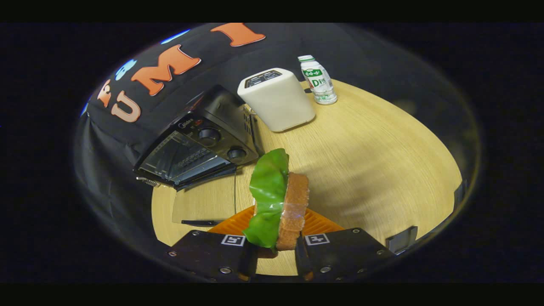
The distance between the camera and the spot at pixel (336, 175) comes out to 21.8 cm.
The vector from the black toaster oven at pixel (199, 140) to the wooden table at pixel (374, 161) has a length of 29.0 cm.
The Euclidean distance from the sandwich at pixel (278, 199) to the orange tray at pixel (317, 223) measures 4.0 cm.
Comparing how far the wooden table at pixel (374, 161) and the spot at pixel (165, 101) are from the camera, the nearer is the wooden table at pixel (374, 161).
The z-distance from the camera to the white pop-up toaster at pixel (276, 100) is 23.9 cm.
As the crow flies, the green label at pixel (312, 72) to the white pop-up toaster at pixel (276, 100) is 12.5 cm.
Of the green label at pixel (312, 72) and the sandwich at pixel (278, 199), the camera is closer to the sandwich.
